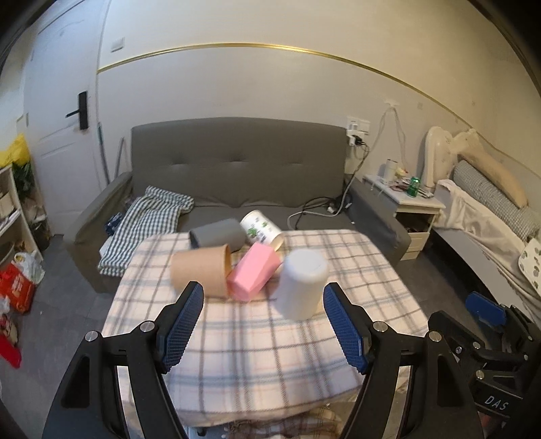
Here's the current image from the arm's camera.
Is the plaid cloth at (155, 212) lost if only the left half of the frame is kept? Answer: no
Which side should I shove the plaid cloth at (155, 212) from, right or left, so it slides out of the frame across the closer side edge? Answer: right
